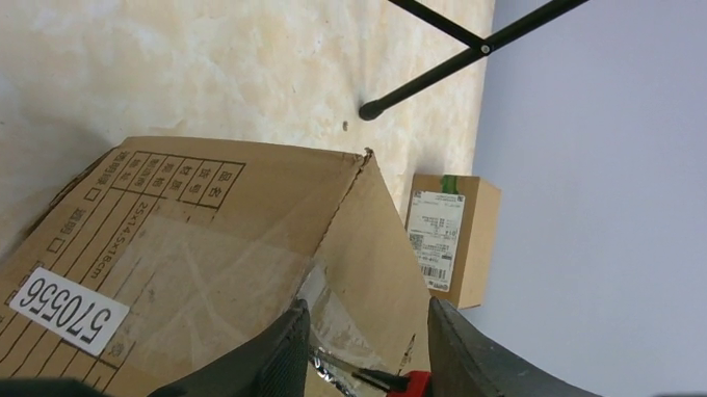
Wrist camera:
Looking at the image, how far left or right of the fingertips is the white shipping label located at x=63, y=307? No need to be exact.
Something like 14 centimeters left.
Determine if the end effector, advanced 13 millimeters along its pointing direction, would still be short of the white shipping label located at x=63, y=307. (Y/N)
Y
